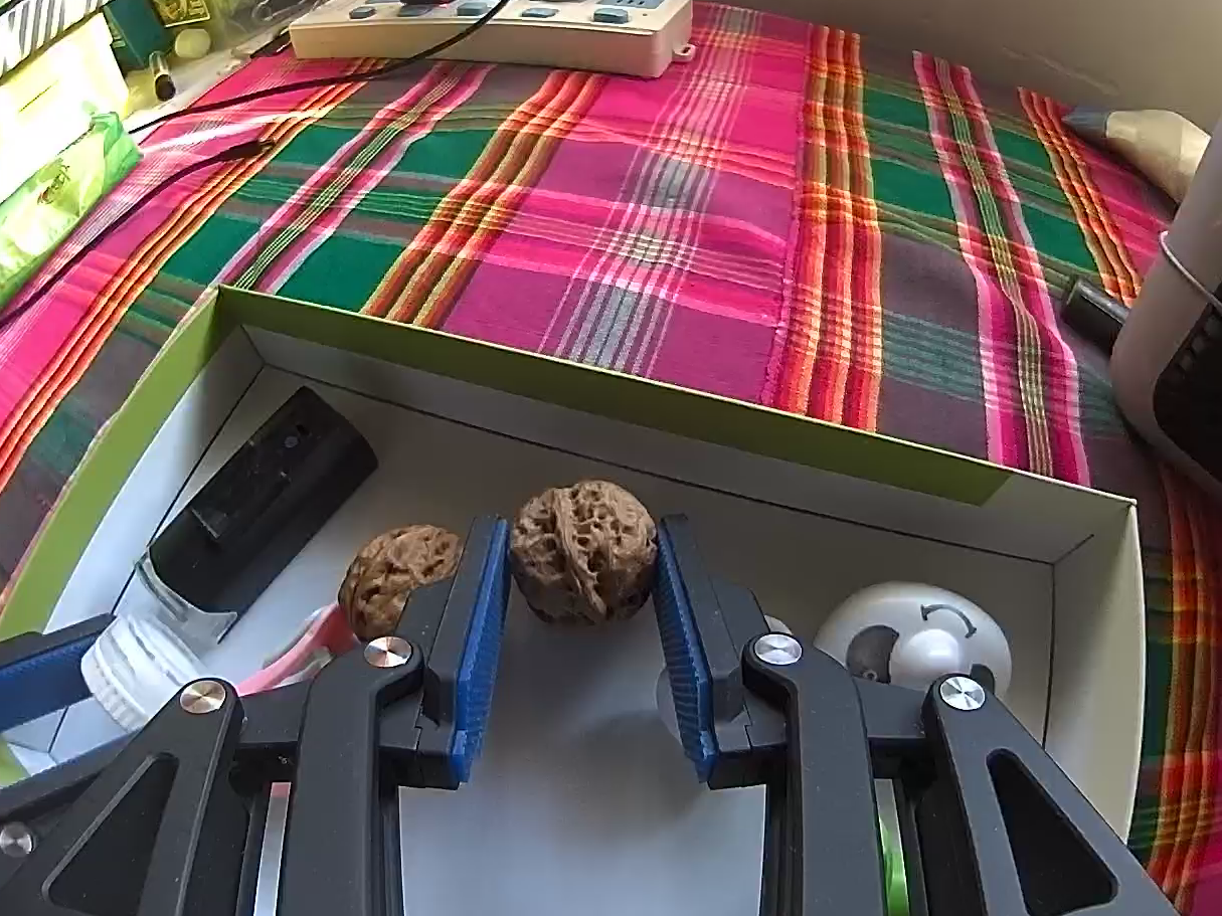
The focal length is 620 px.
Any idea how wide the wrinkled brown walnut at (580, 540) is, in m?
0.026 metres
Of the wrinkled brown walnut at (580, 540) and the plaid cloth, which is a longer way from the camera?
The plaid cloth
